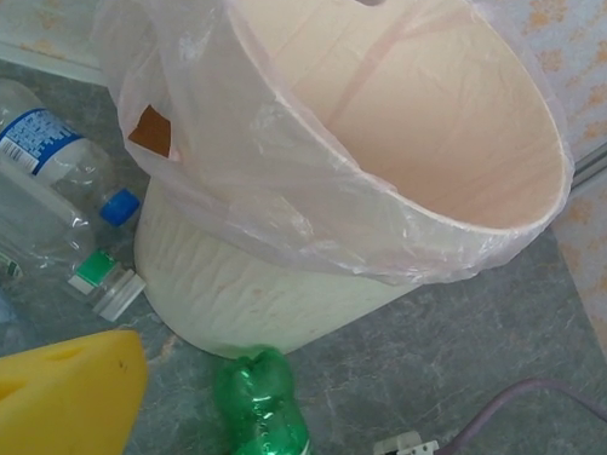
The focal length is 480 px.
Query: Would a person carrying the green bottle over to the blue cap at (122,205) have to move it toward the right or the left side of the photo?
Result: left
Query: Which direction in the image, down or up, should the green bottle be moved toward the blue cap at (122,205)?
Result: up
